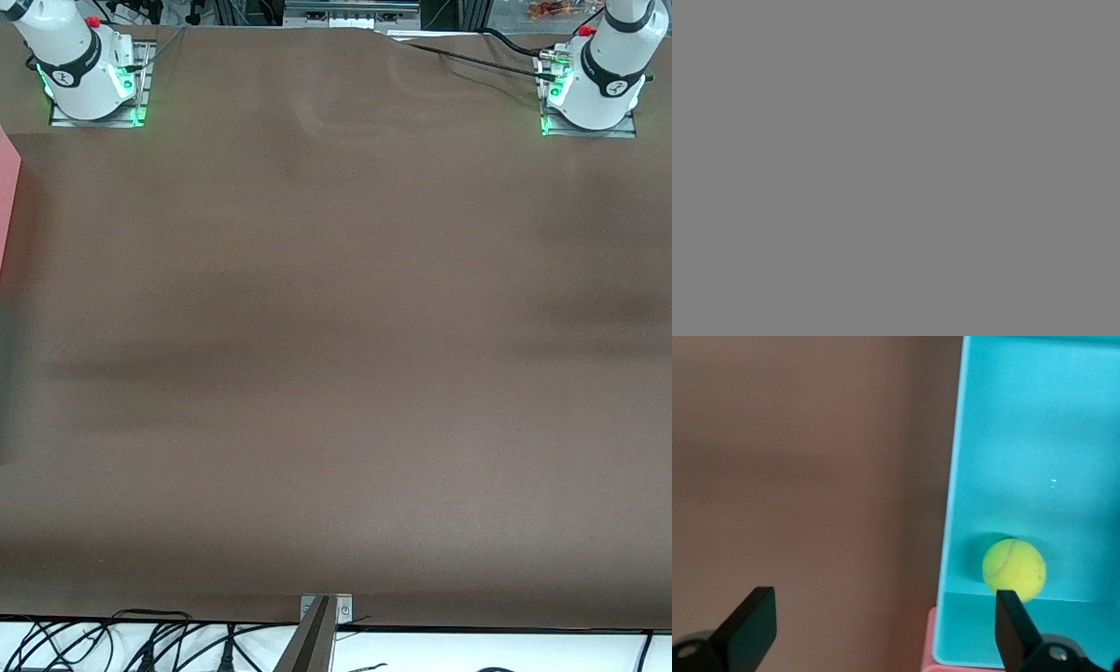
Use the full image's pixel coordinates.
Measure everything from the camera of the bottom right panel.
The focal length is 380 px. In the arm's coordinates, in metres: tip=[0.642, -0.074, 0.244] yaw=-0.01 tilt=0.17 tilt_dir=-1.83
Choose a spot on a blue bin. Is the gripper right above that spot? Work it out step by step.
Blue bin: at (954, 471)
Spot straight below the gripper: (910, 452)
Error right in the image ≈ 0.039 m
Error up in the image ≈ 0.010 m (measured in the arm's xy plane; from this camera angle, the point appears below the landing spot)
Image right, in the arm's axes = (cos(yaw), sin(yaw)) = (cos(-0.01), sin(-0.01)) = (1.000, -0.010)
Image up, in the arm's axes = (-sin(yaw), cos(yaw)) = (0.010, 1.000)
Move = error right * image right + error up * image up = 0.039 * (1.000, -0.010) + 0.010 * (0.010, 1.000) = (0.039, 0.010) m
Target = tip + move = (0.642, -0.074) + (0.039, 0.010) = (0.681, -0.064) m
Length of the move = sqrt(0.039^2 + 0.010^2) = 0.040 m
Lined up (within 0.02 m)? 0.040 >= 0.02, so no
